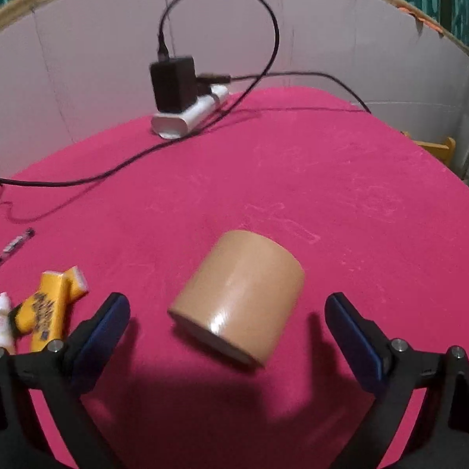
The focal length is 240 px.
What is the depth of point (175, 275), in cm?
15.5
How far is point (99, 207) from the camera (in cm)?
20.8
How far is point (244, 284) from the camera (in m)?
0.09
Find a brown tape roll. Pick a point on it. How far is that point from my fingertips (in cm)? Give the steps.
Where the fingertips would meet: pixel (229, 290), depth ≈ 12.9 cm
Brown tape roll: pixel (237, 303), depth ≈ 9.0 cm
Ahead = object depth - fingertip depth = 9.0 - 12.9 = -3.9 cm
Right of the fingertips ≈ 0.3 cm
Down from the fingertips ≈ -0.6 cm
Distance = √(ahead² + right² + down²) = √((-3.9)² + 0.3² + (-0.6)²) = 4.0 cm
